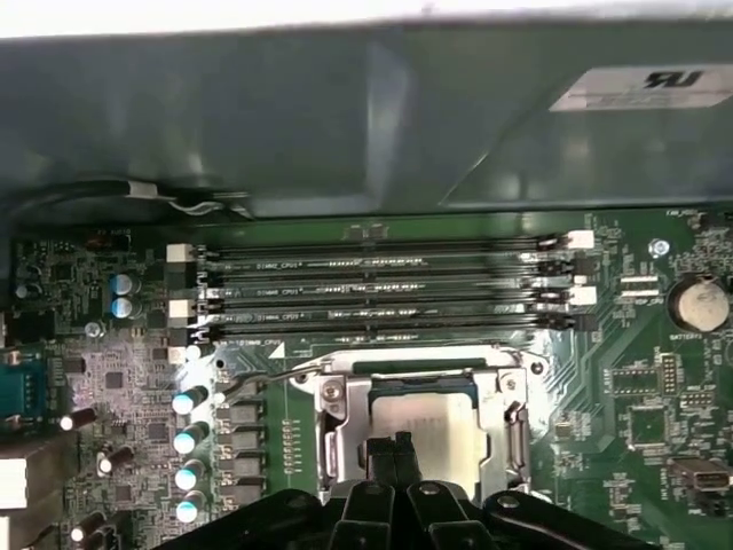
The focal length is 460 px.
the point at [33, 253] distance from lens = 7.1 inches.
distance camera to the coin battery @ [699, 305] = 7.0 inches.
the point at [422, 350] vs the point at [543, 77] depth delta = 4.4 inches.
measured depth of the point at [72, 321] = 7.1 inches.
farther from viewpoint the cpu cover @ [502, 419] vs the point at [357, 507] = The cpu cover @ [502, 419].
